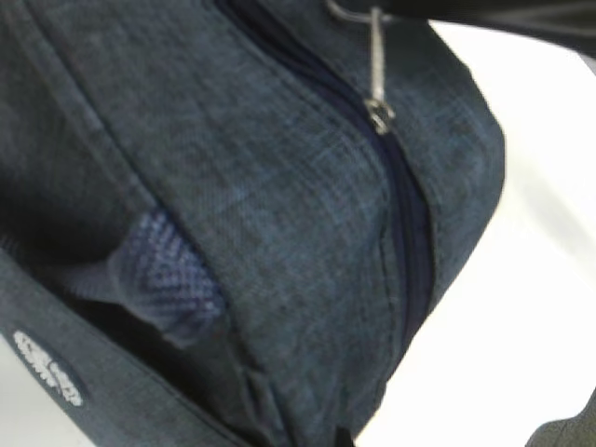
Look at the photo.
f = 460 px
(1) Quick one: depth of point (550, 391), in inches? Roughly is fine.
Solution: Approx. 13 inches.
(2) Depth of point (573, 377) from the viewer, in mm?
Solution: Approx. 348 millimeters.
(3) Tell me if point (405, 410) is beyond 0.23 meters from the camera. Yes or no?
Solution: Yes.
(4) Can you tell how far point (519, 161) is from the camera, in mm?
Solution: Approx. 400 millimeters.
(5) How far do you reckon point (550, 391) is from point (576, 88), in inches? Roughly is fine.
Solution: Approx. 12 inches.
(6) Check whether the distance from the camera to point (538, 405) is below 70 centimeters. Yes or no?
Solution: Yes.
